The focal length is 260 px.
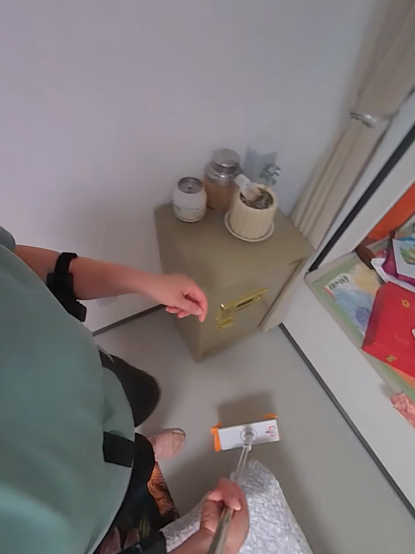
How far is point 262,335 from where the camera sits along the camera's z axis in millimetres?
1490

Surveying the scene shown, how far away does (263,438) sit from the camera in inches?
38.90

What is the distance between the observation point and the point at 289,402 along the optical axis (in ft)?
4.329

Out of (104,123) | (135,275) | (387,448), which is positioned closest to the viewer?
(135,275)

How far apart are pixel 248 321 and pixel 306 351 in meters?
0.368

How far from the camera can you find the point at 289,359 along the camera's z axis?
1432 mm

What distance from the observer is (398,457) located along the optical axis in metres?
1.161

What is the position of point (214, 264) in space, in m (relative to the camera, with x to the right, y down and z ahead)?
(0.027, -0.040, 0.912)

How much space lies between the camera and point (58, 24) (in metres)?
0.406

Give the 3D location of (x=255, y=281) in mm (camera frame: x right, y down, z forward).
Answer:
(174, 21, 916)

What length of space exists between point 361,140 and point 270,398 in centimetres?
122.4

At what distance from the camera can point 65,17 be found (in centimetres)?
39.8

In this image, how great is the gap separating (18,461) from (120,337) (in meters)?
1.342

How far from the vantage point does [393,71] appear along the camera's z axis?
553 mm

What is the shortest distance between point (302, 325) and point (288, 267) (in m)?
0.603

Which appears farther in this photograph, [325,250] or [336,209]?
[325,250]

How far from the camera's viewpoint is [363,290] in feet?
3.591

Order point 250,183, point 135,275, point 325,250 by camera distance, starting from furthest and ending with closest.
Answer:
point 325,250 → point 250,183 → point 135,275

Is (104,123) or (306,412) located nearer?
(104,123)

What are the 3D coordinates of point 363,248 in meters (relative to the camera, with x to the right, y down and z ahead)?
(0.707, -0.124, 1.148)

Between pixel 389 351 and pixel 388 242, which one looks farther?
pixel 388 242

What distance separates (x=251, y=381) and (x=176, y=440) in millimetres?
502

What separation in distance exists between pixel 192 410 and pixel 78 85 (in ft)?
4.502
